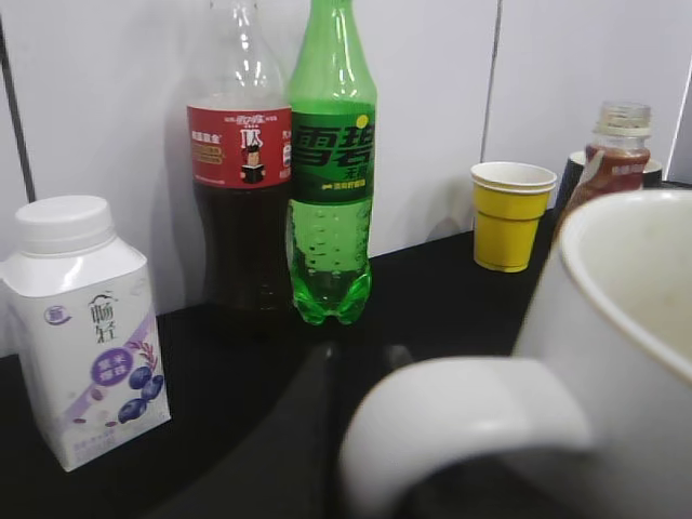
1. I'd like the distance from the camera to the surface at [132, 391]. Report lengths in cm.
26.0 cm.
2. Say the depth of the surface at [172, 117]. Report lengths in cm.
34.8 cm.
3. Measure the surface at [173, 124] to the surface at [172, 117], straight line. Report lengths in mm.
5 mm.
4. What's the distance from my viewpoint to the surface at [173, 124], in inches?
13.8 in.
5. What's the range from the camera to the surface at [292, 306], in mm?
365 mm.
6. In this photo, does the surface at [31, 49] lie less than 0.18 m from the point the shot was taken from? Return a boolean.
False
